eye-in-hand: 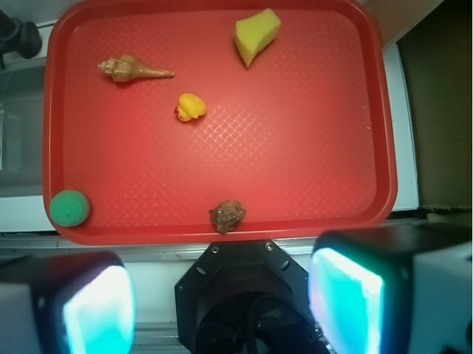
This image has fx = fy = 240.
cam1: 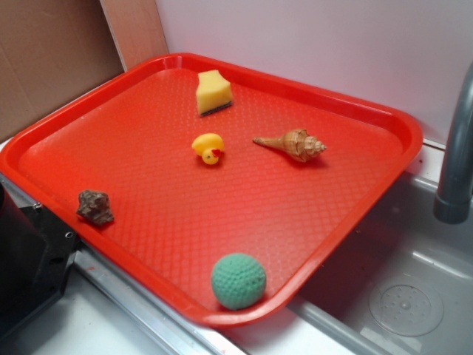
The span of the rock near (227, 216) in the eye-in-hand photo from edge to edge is 0.036 meters.
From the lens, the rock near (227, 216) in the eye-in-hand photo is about 0.251 meters away.
